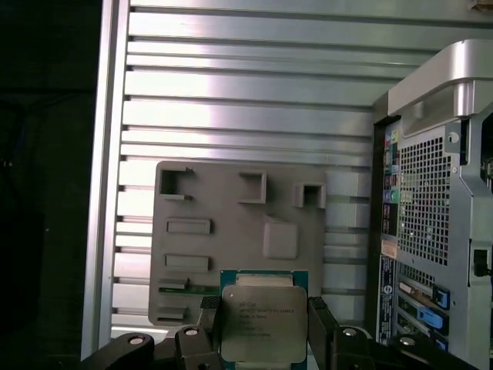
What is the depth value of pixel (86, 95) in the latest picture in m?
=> 1.236 metres.
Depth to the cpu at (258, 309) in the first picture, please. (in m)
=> 0.150 metres.
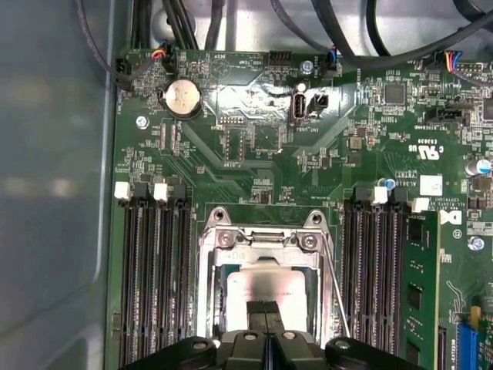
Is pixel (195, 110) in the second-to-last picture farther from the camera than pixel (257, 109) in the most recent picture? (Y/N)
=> Y.
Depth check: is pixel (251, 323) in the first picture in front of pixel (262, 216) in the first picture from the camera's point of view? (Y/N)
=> Y.
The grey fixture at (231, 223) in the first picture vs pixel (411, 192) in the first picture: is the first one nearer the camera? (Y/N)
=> N.
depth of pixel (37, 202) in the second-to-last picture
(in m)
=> 1.229 metres.
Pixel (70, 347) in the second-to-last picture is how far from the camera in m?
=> 1.223 metres.
